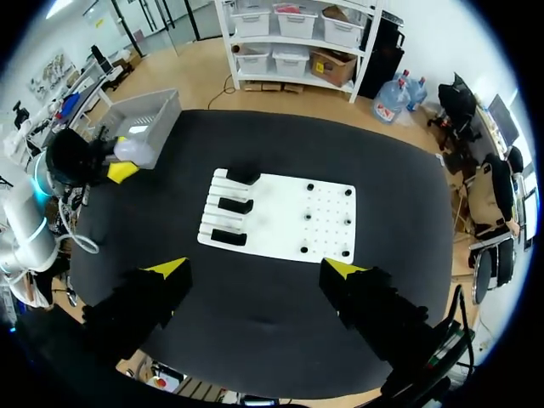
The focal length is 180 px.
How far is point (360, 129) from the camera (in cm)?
39.3
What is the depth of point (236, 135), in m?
0.409
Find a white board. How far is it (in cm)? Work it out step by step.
Location: (278, 229)
Endpoints: (274, 257), (284, 177)
Apparent span = sqrt((284 - 274)^2 + (257 - 177)^2) = 81 px
Physical span ≈ 15.5 cm
Distance = focal length * physical span / apparent span = 180 * 15.5 / 81 = 34.4 cm
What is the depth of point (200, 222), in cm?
34.1
